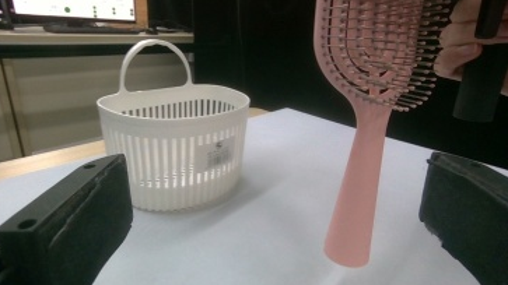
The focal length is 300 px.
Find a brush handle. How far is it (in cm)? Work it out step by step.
Location: (357, 187)
Opposite edges: (344, 264), (371, 103)
Apparent span = √((371 − 344)² + (264 − 103)²) = 163 px
Physical span ≈ 10.6 cm
Depth = focal length × physical span / apparent span = 300 × 10.6 / 163 = 19.5 cm
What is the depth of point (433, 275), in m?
0.25
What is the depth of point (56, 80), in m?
1.31
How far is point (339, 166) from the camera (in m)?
0.42
